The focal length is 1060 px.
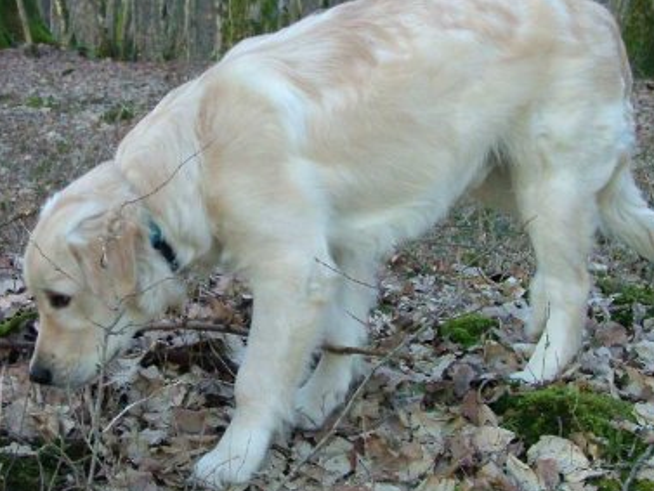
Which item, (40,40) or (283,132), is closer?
(283,132)

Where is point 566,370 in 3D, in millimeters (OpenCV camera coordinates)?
(1081, 564, 4792)

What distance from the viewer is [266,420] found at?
4.03 meters

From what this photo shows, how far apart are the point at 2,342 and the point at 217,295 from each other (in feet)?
4.48

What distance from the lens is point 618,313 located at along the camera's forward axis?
18.8ft

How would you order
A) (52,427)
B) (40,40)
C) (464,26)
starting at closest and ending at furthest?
(52,427) → (464,26) → (40,40)

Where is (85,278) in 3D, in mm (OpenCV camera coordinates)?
(-886, 121, 3913)

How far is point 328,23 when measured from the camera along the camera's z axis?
4.55 metres

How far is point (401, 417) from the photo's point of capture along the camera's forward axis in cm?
435

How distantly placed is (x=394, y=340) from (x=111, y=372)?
1.29 m

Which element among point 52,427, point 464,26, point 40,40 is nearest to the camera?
point 52,427

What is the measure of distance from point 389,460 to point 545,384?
950 mm

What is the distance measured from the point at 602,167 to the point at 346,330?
1.46 metres

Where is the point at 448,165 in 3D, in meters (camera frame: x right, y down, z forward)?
(0.53, -0.35, 4.62)

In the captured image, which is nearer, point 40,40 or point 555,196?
point 555,196

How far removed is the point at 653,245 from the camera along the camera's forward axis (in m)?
5.28

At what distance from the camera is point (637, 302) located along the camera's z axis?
5.93m

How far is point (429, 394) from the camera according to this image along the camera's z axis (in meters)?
4.53

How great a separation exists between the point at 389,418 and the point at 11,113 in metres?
11.0

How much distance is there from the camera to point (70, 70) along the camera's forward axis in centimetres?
1957

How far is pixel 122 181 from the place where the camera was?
4.07 metres

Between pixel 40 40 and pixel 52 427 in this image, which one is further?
pixel 40 40

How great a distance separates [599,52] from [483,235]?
2.39 metres
